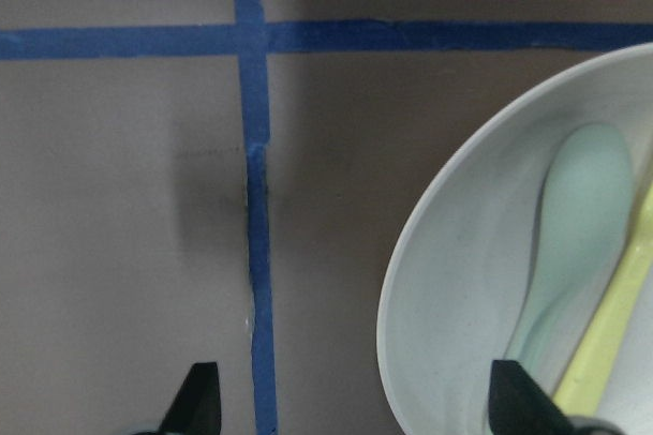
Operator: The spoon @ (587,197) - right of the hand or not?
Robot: Yep.
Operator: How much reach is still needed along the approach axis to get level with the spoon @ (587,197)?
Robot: Approximately 0.053 m.
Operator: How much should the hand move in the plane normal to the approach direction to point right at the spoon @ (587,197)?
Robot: Right 0.093 m, up 0.052 m.
